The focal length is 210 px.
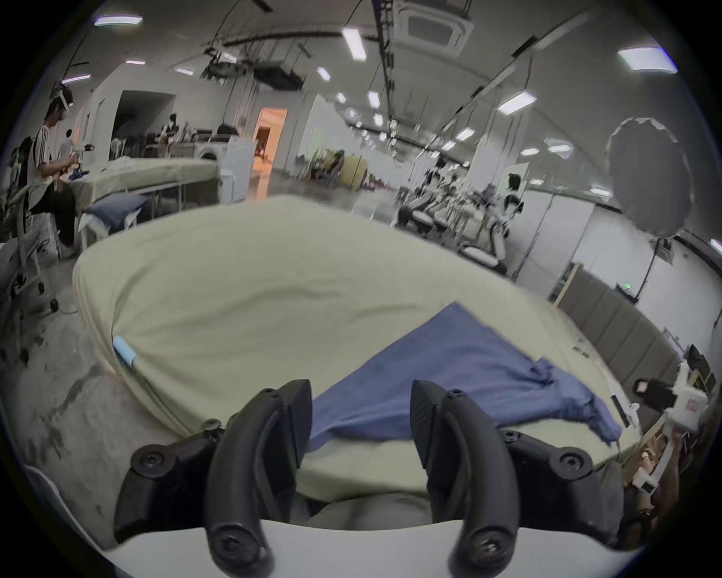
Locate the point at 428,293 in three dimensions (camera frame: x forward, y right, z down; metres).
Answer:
(0.507, 0.164, 0.008)

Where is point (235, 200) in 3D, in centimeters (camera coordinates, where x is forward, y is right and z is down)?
(226.9, -160.2, -114.1)

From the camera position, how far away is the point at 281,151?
5850mm

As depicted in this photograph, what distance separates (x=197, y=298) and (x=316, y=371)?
0.202 m

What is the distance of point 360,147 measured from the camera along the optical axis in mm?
7088

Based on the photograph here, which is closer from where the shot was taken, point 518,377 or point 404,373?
point 404,373

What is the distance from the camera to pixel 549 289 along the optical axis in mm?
2229

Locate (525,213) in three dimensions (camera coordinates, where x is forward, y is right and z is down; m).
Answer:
(3.136, 3.155, -1.480)

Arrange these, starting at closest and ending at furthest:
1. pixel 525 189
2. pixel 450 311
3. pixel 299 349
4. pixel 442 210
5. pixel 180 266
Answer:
pixel 299 349 → pixel 180 266 → pixel 450 311 → pixel 525 189 → pixel 442 210

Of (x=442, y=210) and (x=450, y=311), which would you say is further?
(x=442, y=210)

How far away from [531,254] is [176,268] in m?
4.081

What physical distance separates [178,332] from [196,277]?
128 mm

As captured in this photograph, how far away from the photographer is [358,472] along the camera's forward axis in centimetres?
14.2

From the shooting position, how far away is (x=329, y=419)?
0.184 metres

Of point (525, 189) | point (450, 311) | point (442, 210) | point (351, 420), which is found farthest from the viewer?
point (442, 210)

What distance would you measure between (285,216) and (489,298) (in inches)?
30.23

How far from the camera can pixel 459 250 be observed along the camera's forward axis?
9.011ft

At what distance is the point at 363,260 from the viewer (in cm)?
55.1

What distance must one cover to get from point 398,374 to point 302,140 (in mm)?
7610

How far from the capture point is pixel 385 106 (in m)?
6.165

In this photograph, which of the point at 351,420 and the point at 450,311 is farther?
the point at 450,311

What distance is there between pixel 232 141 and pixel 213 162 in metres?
0.706

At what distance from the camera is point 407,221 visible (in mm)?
3824
